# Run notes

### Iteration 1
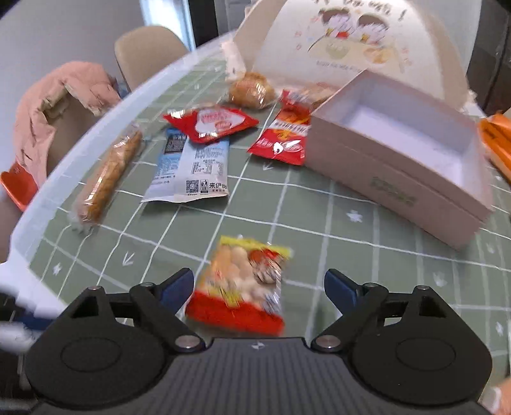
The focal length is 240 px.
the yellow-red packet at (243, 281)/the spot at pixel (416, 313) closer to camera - the spot at pixel (416, 313)
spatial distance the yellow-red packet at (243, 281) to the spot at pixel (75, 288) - 0.185 metres
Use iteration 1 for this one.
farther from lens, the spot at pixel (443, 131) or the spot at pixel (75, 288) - the spot at pixel (443, 131)
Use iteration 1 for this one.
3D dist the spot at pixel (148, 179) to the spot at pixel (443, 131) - 0.434 metres

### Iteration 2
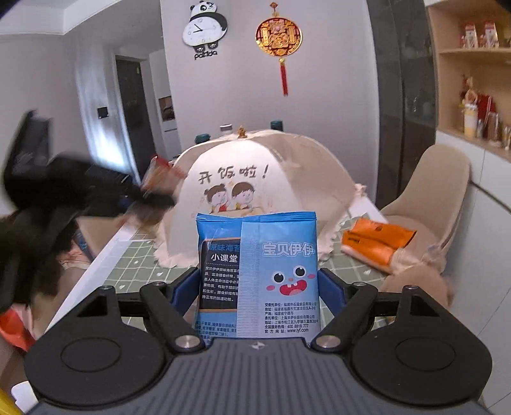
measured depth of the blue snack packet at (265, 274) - 0.133 metres
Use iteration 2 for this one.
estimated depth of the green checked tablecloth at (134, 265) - 0.593 metres
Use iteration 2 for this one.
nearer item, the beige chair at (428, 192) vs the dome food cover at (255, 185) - the dome food cover
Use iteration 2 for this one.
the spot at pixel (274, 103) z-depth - 1.895 metres
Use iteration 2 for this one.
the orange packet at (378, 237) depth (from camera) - 0.462 metres
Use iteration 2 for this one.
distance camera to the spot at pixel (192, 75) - 1.784 metres
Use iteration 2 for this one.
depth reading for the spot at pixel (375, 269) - 0.476 metres
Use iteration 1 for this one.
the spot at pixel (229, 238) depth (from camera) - 0.198 metres
